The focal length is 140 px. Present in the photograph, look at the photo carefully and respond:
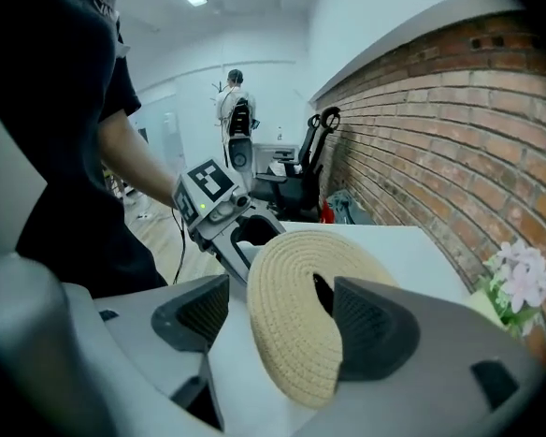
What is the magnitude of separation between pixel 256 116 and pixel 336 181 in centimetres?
181.0

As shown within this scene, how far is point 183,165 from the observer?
2589 millimetres

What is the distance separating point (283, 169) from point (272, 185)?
0.69 m

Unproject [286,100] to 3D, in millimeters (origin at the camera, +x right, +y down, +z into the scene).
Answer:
(215, -1917, 1861)

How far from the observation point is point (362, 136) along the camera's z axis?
29.03 inches

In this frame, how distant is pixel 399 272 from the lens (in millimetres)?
251

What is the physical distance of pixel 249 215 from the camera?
23.5 cm

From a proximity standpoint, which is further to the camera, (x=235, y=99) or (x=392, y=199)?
(x=235, y=99)

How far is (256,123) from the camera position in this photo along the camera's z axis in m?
1.65

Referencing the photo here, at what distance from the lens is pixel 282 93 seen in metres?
1.80

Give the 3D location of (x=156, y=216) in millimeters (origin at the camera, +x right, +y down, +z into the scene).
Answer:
(-1715, -5, 1748)

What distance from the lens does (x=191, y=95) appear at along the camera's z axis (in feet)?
6.20

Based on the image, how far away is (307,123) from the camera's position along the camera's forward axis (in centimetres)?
199.9

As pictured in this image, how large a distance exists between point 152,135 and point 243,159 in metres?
2.47

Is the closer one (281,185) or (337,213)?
(337,213)

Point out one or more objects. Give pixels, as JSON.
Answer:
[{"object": "lid", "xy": [295, 326]}]

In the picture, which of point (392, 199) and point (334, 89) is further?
point (334, 89)

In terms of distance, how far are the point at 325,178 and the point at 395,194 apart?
1080mm
